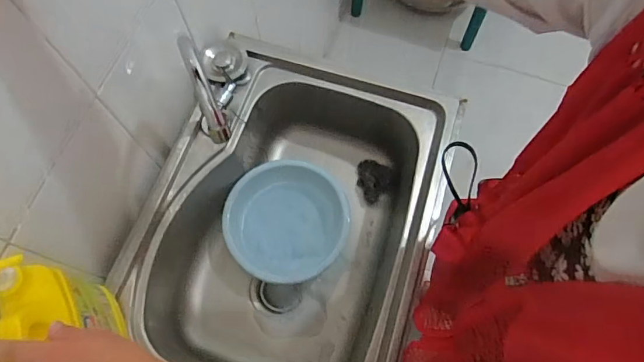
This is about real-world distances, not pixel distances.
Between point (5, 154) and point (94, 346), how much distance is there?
0.241 m

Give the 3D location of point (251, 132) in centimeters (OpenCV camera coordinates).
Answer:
(-12.9, -8.9, 84.6)

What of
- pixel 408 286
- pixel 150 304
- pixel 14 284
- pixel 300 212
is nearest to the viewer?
pixel 14 284

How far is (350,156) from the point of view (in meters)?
0.931

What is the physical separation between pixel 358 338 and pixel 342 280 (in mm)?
107

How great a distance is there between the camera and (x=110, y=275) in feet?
2.316

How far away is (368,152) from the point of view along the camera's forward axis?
2.988 feet

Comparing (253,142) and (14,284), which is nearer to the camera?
(14,284)

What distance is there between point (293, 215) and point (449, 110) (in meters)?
0.342

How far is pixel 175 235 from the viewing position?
0.853 metres

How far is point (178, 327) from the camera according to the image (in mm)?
802

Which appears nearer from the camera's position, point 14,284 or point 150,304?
point 14,284

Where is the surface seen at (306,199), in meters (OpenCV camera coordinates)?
(-0.030, 0.037, 0.893)

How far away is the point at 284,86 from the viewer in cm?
82.9

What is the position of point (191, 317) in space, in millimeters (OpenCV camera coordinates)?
(-231, 241, 816)

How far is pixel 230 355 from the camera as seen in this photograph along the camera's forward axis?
0.789 m

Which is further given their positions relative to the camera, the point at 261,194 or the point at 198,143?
the point at 261,194

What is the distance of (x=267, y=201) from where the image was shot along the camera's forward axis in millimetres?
876

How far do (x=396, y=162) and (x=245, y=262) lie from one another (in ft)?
1.105

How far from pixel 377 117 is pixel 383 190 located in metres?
0.149

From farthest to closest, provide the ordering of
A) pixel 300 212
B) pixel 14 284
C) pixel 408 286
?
pixel 300 212, pixel 408 286, pixel 14 284

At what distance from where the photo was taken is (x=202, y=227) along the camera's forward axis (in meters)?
0.871

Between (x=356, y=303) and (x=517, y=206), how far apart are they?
0.542 meters
